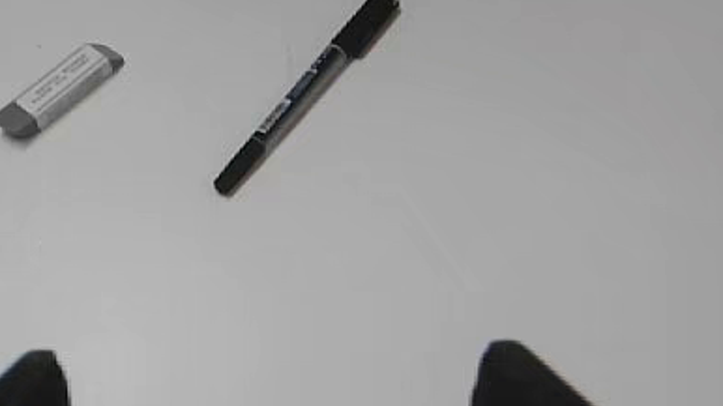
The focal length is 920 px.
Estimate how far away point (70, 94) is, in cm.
40.9
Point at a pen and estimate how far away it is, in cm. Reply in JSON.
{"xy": [309, 88], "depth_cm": 40.9}
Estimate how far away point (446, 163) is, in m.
0.396
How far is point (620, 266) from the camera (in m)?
0.370
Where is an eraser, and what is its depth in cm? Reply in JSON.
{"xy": [59, 88], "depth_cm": 40.7}
